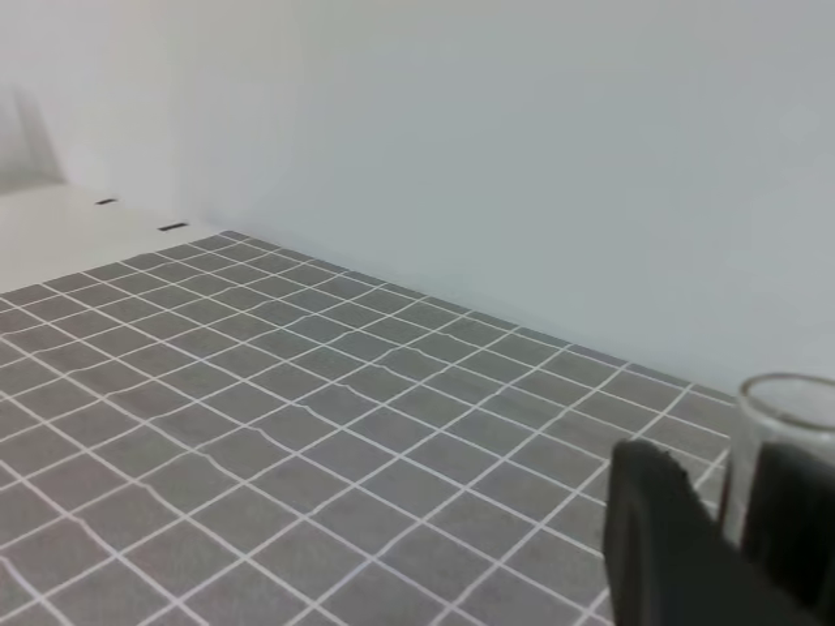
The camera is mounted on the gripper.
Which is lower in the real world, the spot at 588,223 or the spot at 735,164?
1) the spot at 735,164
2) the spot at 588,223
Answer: 2) the spot at 588,223
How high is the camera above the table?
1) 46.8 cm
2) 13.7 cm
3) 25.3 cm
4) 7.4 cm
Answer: 3) 25.3 cm
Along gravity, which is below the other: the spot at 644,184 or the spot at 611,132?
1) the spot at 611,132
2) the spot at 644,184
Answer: 2) the spot at 644,184
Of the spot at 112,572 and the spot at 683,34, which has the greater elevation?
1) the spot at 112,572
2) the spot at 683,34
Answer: 2) the spot at 683,34
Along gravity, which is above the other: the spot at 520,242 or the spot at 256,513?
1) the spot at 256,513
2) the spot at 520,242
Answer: 2) the spot at 520,242
